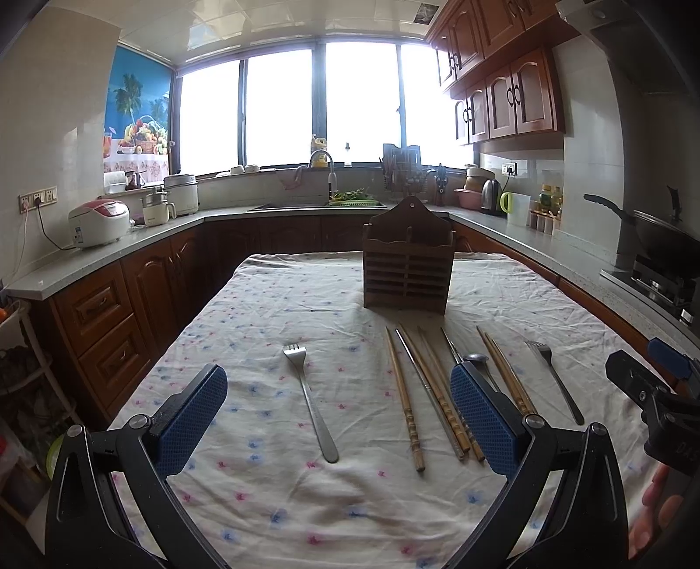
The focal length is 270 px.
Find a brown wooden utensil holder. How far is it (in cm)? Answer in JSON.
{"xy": [407, 244], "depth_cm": 40.4}
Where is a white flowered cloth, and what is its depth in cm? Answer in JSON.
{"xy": [258, 489], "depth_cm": 16.2}
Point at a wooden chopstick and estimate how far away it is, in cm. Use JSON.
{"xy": [416, 451], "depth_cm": 19.5}
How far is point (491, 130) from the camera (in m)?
1.175
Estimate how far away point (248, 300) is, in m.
0.483
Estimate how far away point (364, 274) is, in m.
0.443
